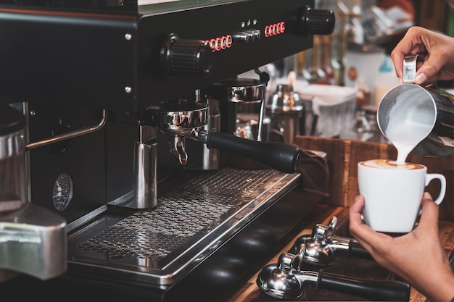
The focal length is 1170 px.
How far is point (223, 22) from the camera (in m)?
1.699
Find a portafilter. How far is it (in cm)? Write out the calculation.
Position in the image: (193, 128)
Edge pixels: (146, 111), (296, 163)
Size in pixels = sqrt((296 - 146)**2 + (163 - 111)**2) = 159 px
Real size ~ 23.2 cm
Depth = focal length * real size / size in pixels = 1170 * 23.2 / 159 = 170.7 cm
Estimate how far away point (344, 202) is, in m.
2.301
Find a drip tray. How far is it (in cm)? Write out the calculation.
Position in the image: (177, 224)
Edge pixels: (72, 266), (299, 174)
Size in pixels = sqrt((299 - 72)**2 + (266 - 174)**2) = 245 px
Real size ~ 37.3 cm
Depth = focal length * real size / size in pixels = 1170 * 37.3 / 245 = 178.1 cm
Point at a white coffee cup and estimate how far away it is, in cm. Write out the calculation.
Position in the image: (394, 193)
Edge pixels: (365, 200), (445, 179)
Size in pixels = sqrt((445 - 365)**2 + (200 - 179)**2) = 83 px
Real size ~ 11.5 cm
Depth = focal length * real size / size in pixels = 1170 * 11.5 / 83 = 162.1 cm
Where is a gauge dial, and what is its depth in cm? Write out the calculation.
Position in the image: (62, 192)
Edge pixels: (59, 210), (65, 173)
Size in pixels = sqrt((65 - 59)**2 + (210 - 173)**2) = 37 px
Real size ~ 5.5 cm
Depth = focal length * real size / size in pixels = 1170 * 5.5 / 37 = 173.9 cm
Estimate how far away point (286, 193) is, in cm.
205.2
